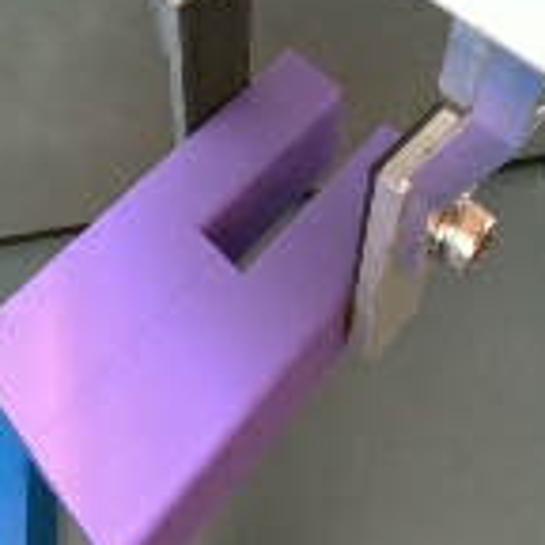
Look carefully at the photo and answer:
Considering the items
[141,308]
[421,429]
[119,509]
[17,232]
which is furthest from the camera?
[17,232]

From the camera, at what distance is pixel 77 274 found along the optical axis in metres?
0.136

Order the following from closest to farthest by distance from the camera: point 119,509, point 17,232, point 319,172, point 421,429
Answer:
point 119,509 < point 319,172 < point 421,429 < point 17,232

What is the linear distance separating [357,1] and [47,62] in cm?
18.4

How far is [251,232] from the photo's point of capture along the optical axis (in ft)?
0.543

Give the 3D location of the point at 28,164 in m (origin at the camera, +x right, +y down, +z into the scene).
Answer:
(-0.144, -0.048, 0.350)

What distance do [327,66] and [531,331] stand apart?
0.171 m

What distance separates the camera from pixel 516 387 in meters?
0.337

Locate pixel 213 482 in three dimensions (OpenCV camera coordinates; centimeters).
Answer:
(-1.2, 3.3, 12.2)

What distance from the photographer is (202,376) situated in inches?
4.94

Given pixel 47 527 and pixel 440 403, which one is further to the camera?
pixel 440 403

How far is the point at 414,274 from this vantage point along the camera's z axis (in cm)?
12.9

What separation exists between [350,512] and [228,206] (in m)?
0.185

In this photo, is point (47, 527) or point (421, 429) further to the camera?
point (421, 429)

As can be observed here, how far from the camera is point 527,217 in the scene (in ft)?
1.299

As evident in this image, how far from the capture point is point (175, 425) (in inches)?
4.70

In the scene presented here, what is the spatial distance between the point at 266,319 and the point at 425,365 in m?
0.227

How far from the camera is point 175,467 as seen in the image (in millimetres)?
115

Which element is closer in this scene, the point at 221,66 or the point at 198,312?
the point at 198,312

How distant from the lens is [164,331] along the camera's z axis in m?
0.131

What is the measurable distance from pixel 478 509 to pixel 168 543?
230 mm

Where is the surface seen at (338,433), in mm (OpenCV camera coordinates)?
(36, 65, 316)

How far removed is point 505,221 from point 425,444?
0.456 feet
